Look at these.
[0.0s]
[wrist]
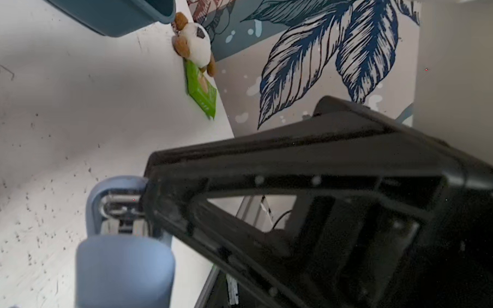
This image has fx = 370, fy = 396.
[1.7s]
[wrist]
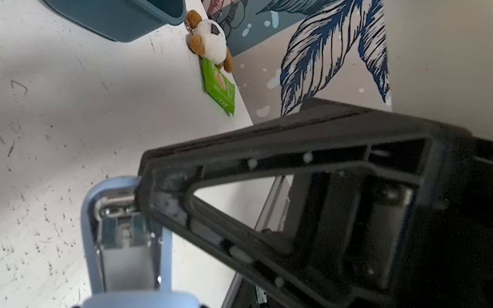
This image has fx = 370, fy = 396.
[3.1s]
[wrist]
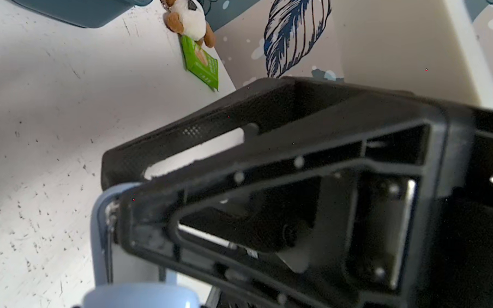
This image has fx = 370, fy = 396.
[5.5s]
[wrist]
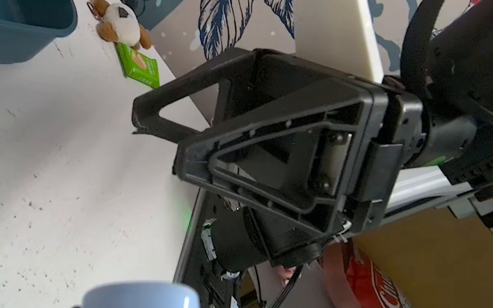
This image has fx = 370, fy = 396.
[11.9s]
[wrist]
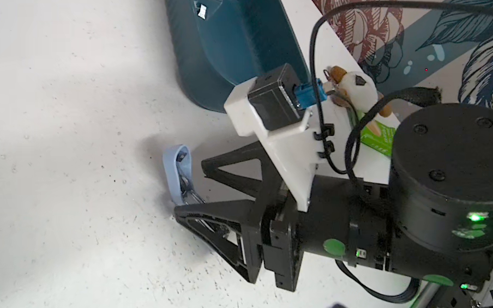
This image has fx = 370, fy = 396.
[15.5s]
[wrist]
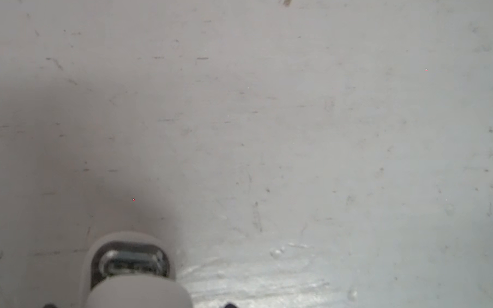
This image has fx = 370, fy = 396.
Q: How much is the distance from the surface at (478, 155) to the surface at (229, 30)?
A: 9.6 cm
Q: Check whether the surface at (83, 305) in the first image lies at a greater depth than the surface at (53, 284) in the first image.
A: No
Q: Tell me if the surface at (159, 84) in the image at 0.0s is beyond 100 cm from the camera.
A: No
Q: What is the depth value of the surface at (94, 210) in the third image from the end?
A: 33.1 cm
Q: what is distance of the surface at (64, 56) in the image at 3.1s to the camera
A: 28.0 cm
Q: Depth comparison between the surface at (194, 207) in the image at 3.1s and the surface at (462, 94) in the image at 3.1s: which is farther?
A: The surface at (462, 94) in the image at 3.1s
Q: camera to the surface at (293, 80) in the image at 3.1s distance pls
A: 15.3 cm
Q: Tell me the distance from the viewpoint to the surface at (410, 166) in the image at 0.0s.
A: 11.3 cm
